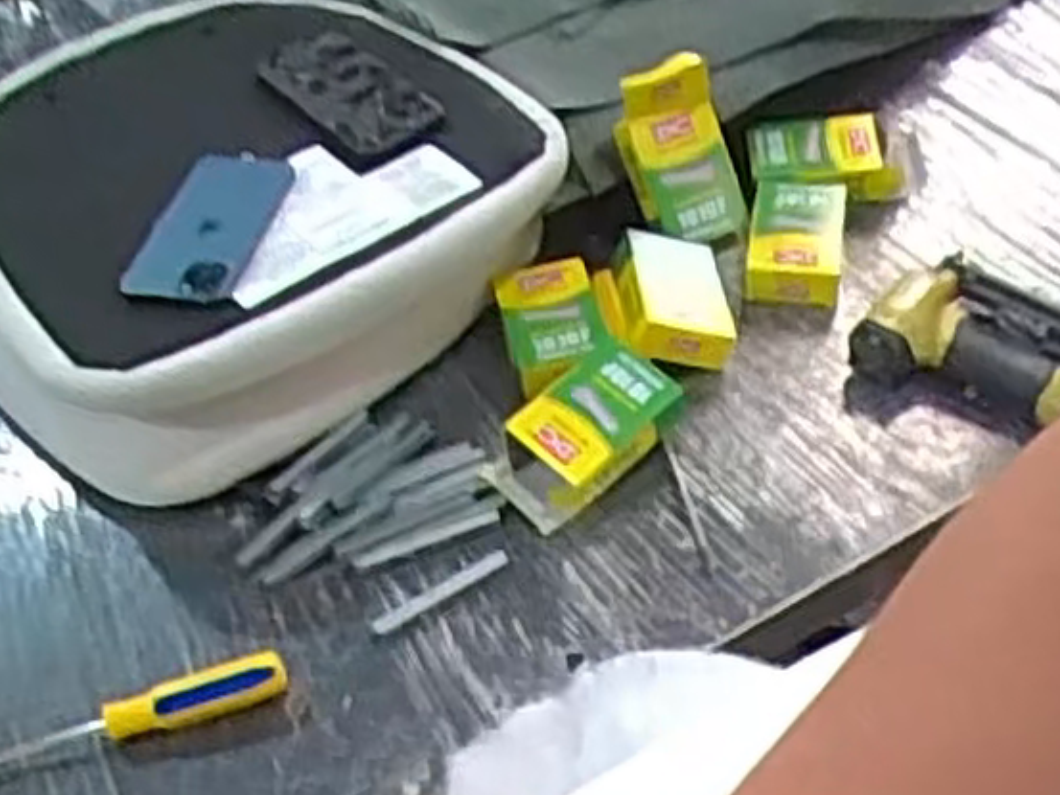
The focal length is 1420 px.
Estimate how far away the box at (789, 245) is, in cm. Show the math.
Edge pixels: (793, 181), (793, 307)
Actual size ≈ 10.2 cm
Size in the image = 307 − 181 = 126 px
Depth = focal length × actual size / size in the image = 1420 × 10.2 / 126 = 115.0 cm
